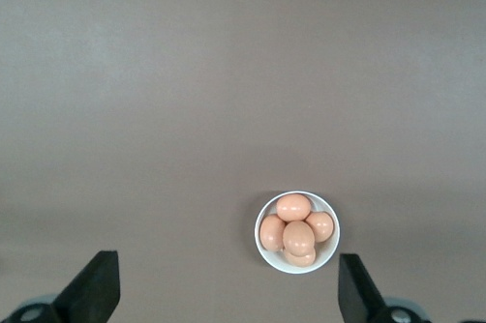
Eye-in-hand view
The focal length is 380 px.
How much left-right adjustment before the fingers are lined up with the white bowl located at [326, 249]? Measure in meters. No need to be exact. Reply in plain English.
To line the gripper up with the white bowl located at [326, 249], it needs to move 0.11 m to the right.
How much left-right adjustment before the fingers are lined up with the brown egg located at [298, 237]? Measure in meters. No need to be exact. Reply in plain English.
To line the gripper up with the brown egg located at [298, 237], it needs to move 0.07 m to the right.
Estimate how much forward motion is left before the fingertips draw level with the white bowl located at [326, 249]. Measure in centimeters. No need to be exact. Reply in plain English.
Along the tool axis, the white bowl located at [326, 249] sits beyond the tool tip by 35 cm.
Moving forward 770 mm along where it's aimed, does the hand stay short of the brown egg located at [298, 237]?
no
